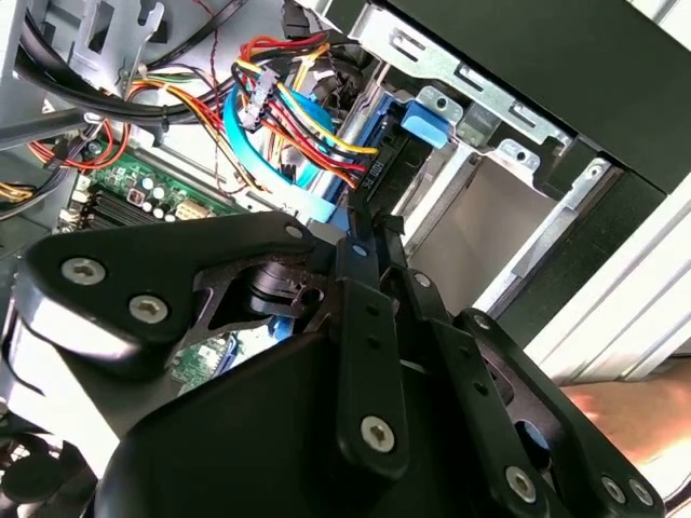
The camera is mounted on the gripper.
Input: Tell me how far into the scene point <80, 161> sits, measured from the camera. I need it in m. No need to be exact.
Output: I'd estimate 0.30 m.
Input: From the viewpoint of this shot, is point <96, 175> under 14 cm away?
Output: no
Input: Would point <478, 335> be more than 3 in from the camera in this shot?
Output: yes
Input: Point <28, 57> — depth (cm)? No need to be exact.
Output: 19 cm from the camera.
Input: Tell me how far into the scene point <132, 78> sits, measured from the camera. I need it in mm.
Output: Its depth is about 244 mm.
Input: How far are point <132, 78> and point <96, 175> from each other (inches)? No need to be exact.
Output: Estimated: 4 in.
